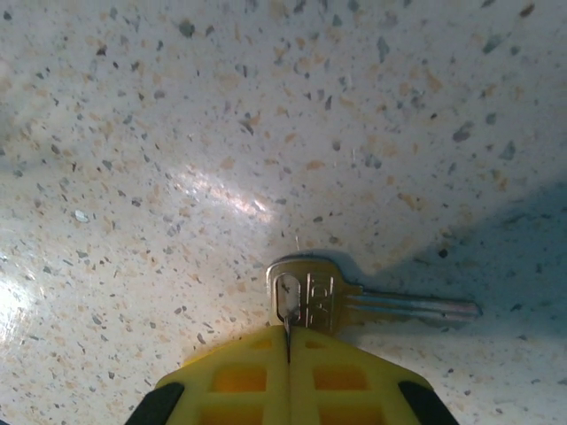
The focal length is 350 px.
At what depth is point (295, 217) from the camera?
0.086 metres

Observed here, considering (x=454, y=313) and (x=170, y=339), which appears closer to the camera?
(x=454, y=313)

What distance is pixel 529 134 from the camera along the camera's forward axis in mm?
67

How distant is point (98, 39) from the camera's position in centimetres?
8.1

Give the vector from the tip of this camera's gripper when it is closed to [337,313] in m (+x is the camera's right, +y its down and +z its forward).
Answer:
(0.013, -0.008, 0.000)

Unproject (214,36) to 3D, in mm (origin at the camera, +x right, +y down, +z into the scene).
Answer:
(-15, -39, 74)

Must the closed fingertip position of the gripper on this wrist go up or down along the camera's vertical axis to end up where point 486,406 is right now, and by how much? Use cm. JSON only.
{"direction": "down", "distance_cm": 1.7}

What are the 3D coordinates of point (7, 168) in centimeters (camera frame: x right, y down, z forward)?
(-8.2, -1.4, 10.2)

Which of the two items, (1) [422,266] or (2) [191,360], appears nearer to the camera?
(1) [422,266]

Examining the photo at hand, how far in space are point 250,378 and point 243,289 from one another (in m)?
0.029

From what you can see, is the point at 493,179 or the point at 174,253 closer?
the point at 493,179

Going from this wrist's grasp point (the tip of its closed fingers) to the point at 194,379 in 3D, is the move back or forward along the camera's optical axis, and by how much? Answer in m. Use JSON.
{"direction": "back", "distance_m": 0.028}

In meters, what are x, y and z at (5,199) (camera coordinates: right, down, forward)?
(-0.086, -0.005, 0.106)

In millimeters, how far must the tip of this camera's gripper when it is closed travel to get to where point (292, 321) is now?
7

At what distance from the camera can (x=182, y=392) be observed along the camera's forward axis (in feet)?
0.199

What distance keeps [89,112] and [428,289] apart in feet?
0.316

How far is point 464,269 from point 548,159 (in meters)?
0.029

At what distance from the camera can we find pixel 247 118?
79 millimetres

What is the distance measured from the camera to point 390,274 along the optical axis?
85 mm

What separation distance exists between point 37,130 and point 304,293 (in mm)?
85

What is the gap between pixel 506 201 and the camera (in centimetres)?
7.3

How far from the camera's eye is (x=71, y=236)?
0.106m

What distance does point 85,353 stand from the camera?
0.125 meters

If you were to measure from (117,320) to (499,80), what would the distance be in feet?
0.408

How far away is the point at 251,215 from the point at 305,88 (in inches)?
1.31
